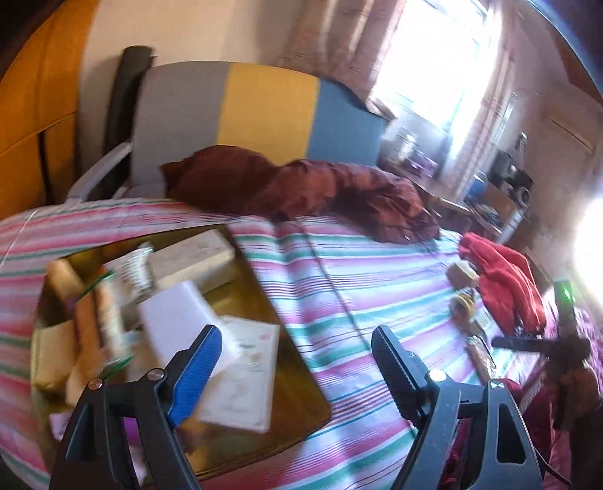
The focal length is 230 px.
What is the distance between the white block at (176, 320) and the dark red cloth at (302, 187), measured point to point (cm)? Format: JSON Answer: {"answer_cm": 30.9}
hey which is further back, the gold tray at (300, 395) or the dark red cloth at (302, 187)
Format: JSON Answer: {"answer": "dark red cloth"}
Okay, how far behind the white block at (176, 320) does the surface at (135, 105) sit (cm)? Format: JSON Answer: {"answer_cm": 46.1}
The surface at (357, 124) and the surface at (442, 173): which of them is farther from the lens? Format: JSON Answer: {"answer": "surface at (442, 173)"}
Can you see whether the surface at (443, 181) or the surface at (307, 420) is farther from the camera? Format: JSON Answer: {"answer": "surface at (443, 181)"}
